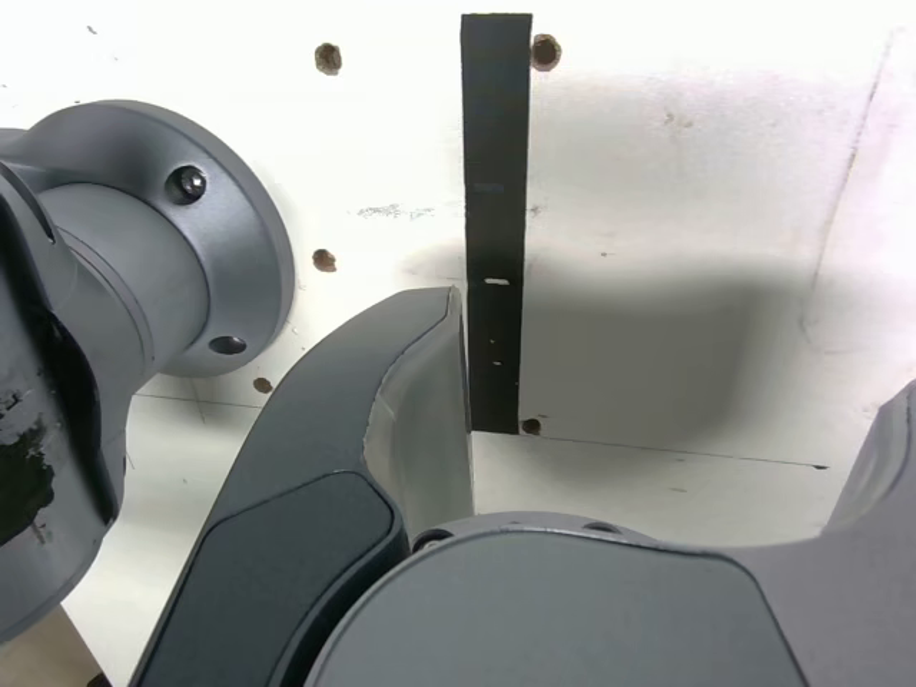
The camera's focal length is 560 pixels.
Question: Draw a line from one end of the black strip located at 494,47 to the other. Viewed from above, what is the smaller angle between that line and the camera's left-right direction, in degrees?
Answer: approx. 88°

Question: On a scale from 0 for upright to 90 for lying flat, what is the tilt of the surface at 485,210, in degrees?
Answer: approx. 90°

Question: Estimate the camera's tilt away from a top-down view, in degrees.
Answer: approx. 33°

